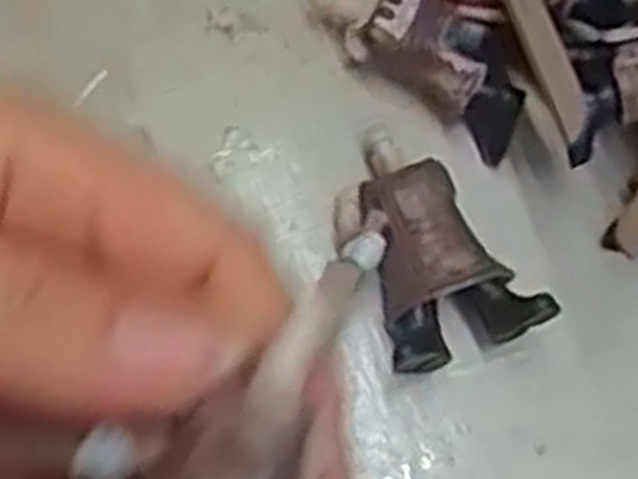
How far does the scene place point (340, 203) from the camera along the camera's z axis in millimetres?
272

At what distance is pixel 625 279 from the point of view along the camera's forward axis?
0.275 meters

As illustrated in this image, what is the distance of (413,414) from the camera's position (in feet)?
0.867

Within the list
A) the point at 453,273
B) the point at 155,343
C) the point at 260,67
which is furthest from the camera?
the point at 260,67

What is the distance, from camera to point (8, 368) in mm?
153

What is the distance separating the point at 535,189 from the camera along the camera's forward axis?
0.283 metres

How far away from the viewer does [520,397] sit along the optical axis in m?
0.266

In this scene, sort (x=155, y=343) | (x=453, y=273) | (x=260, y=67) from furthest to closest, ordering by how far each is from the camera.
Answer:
(x=260, y=67) → (x=453, y=273) → (x=155, y=343)

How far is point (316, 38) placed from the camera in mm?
294

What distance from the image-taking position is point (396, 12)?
27.5 centimetres

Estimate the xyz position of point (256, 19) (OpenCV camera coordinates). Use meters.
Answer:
(-0.016, -0.057, 0.297)

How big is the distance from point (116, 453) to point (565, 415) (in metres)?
0.134

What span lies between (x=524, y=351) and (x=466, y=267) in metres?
0.029

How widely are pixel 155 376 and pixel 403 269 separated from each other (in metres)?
0.109

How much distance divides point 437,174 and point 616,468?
79 mm

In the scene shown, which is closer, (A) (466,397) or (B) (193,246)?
(B) (193,246)

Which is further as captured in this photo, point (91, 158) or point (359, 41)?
point (359, 41)

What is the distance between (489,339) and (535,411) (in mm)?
20

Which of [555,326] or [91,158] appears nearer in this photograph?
[91,158]

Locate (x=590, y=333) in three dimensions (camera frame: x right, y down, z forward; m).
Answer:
(0.064, 0.022, 0.270)

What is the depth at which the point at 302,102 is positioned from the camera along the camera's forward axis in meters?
0.289

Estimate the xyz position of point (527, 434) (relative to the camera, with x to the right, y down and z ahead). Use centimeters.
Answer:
(4.8, 4.5, 26.4)

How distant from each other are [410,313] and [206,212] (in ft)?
0.315
